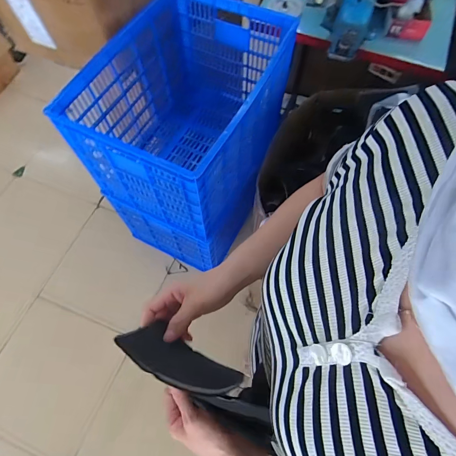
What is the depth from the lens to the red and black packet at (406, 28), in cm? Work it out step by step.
Opposite edges: (389, 27), (427, 31)
True size across the line of sight ~ 12.8 cm
Size in pixels = sqrt((427 - 389)**2 + (31 - 27)**2) = 38 px
Focal length ~ 320 px
Depth = focal length * true size / size in pixels = 320 * 12.8 / 38 = 107.8 cm
